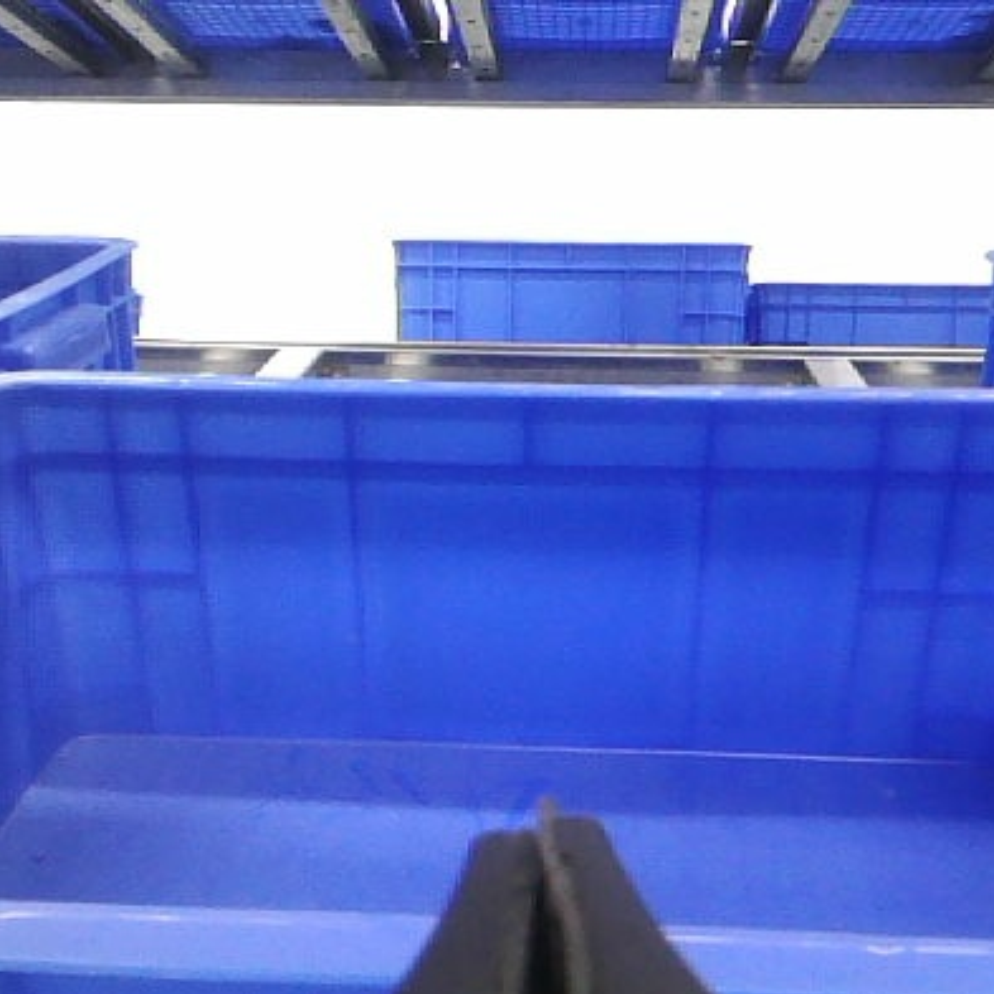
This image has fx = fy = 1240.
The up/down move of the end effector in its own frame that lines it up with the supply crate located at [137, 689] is 159 millimetres down.
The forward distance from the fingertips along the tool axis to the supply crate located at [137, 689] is 381 millimetres.
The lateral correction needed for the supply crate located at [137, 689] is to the left.
